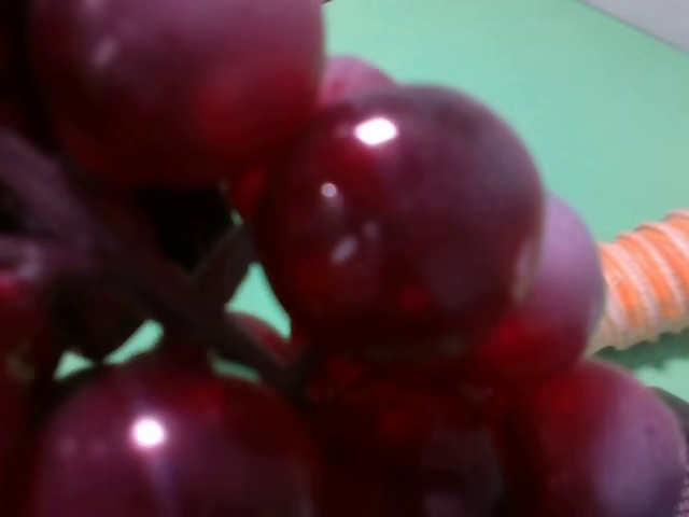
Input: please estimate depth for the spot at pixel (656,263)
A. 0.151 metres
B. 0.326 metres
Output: B
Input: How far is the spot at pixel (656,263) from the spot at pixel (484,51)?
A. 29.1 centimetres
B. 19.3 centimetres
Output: A
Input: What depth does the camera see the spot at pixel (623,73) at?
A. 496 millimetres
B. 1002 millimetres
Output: A
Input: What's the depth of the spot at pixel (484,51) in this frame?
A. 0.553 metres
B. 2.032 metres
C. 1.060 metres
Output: A
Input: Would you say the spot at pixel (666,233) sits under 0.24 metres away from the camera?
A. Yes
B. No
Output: B
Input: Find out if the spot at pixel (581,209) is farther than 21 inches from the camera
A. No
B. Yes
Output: A
